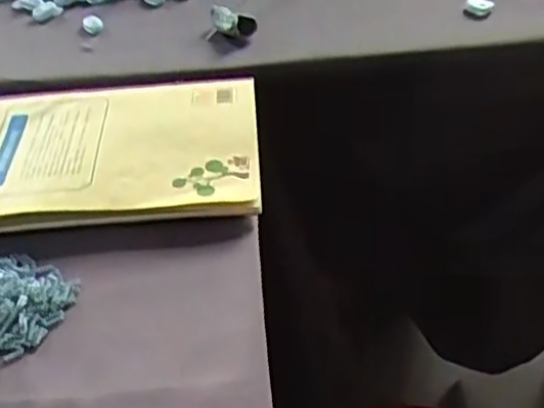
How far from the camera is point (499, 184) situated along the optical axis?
65.9 centimetres

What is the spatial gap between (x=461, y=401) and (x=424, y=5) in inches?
22.40

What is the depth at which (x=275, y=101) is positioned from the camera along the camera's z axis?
594 mm

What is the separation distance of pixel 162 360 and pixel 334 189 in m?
0.317

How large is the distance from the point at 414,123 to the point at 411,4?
0.101 meters

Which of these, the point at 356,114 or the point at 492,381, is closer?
the point at 356,114

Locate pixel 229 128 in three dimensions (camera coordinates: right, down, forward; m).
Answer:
(-0.029, -0.052, 0.498)

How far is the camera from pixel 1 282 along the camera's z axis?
1.360ft

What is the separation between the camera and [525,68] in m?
0.572

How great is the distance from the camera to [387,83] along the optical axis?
0.578 metres

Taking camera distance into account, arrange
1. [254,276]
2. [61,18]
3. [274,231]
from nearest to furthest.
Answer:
[254,276] → [61,18] → [274,231]

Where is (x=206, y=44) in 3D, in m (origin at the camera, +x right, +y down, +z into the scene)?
(-0.055, -0.133, 0.603)

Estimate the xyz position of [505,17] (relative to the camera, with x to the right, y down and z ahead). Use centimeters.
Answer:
(18.6, -14.8, 58.5)

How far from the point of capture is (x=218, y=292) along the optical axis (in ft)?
1.380

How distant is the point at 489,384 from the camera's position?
3.130ft

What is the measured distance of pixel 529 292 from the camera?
76.3 centimetres

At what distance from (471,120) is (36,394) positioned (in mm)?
402

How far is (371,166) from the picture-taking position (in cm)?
64.3

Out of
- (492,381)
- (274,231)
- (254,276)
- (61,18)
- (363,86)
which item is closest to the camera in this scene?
(254,276)

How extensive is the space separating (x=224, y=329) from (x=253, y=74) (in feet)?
0.796

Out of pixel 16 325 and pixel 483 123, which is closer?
pixel 16 325

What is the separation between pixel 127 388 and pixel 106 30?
350 mm

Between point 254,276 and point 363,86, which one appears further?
point 363,86
